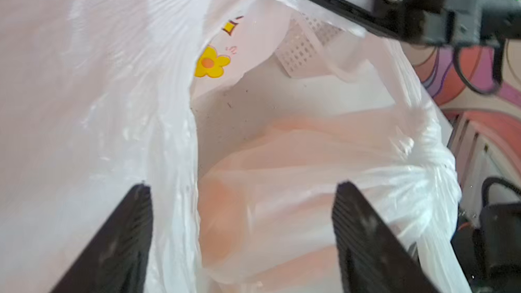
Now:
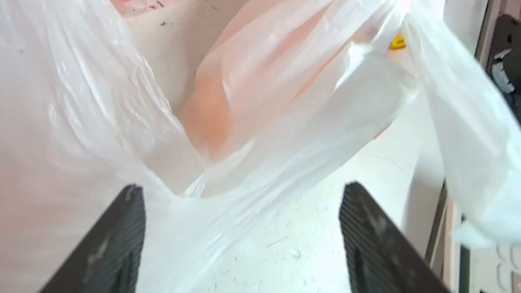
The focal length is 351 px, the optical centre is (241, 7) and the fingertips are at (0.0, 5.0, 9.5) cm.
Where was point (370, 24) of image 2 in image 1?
[397, 223]
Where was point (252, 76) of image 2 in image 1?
[276, 216]
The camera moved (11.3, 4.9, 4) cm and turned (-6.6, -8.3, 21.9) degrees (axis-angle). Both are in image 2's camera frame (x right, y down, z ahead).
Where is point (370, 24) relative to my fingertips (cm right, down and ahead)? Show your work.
Same point in image 1: (397, 223)
Lens distortion: small
With the camera's turn undone = (397, 223) rotated by (6.6, 8.3, -21.9) degrees = (518, 104)
Disparity in x = 518 - 370 = 148 px
Pixels from centre = 518 - 241 = 277 px
Depth = (focal length × move right - pixels from centre × move ahead) / disparity = (351 × 11.3 - 277 × 4) / 148 = (3966.3 - 1108) / 148 = 2858.3 / 148 = 19.3 cm
Right of the camera = (x - centre x) × depth / focal length = (370 - 241) × 19.3 / 351 = 7.1 cm
Down from the camera = (y - centre y) × depth / focal length = (24 - 7) × 19.3 / 351 = 0.9 cm
From the fingertips = (right, down, depth) - fingertips = (7.1, 0.9, 19.3) - (0.0, 5.0, 9.5) = (7.1, -4.1, 9.8) cm
Between the fingers? no
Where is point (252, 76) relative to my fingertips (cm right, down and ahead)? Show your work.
Same point in image 1: (276, 216)
Lens distortion: small
With the camera's turn undone = (276, 216) rotated by (6.6, 8.3, -21.9) degrees = (391, 136)
Disparity in x = 391 - 252 = 139 px
Pixels from centre = 391 - 241 = 150 px
Depth = (focal length × move right - pixels from centre × move ahead) / disparity = (351 × 11.3 - 150 × 4) / 139 = (3966.3 - 600) / 139 = 3366.3 / 139 = 24.2 cm
Right of the camera ≈ 0.8 cm
Down from the camera ≈ 4.4 cm
From the fingertips = (right, down, depth) - fingertips = (0.8, 4.4, 24.2) - (0.0, 5.0, 9.5) = (0.8, -0.6, 14.7) cm
Between the fingers? no
